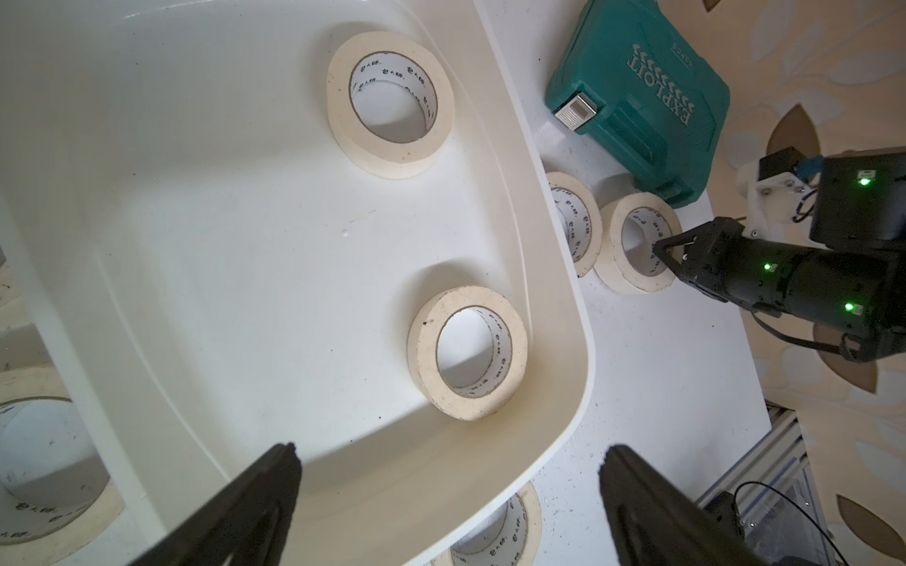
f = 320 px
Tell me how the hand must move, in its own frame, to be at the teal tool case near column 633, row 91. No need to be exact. You'd move 22 cm to the right, 11 cm up and 37 cm forward.
